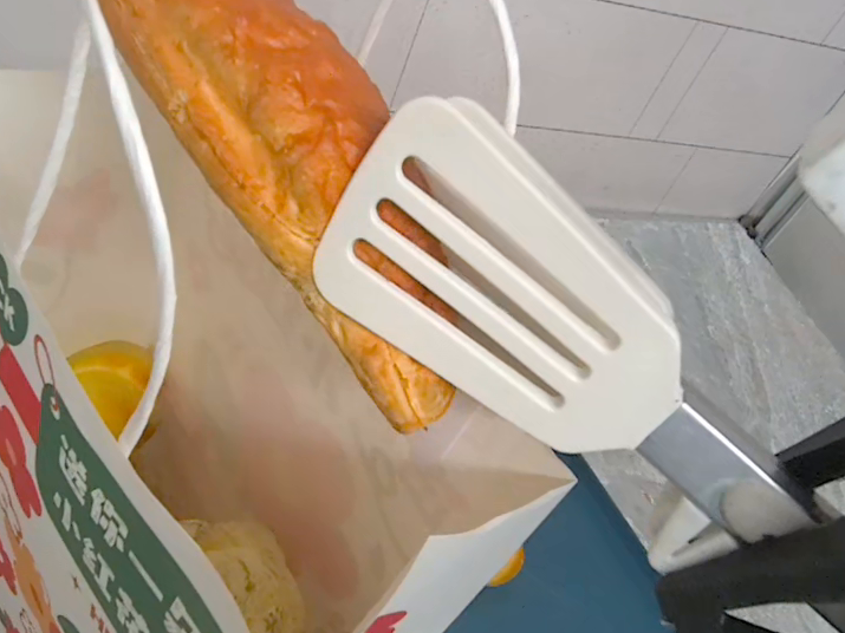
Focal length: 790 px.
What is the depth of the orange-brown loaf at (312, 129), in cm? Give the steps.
Physical size ≈ 4.1 cm
Endpoints: (221, 198), (373, 84)
Size in pixels = √((373 − 221)² + (198 − 84)²) = 190 px
Distance = focal length × physical size / size in pixels = 790 × 4.1 / 190 = 17.0 cm
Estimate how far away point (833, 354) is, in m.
0.805
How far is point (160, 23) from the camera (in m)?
0.172
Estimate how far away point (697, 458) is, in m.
0.188
